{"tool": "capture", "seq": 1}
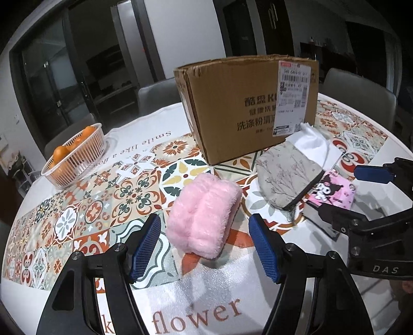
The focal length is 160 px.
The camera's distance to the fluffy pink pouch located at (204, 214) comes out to 0.132 meters.
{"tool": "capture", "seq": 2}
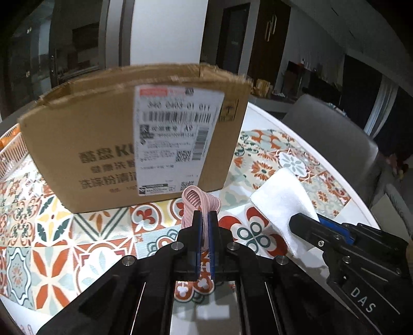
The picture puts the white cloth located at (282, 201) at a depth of 0.125 meters.
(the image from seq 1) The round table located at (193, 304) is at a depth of 0.110 meters.
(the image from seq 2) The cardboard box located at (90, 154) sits 0.115 meters from the camera.
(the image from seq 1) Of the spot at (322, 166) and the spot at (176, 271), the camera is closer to the spot at (176, 271).
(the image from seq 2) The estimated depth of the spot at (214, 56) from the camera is 2.694 meters.
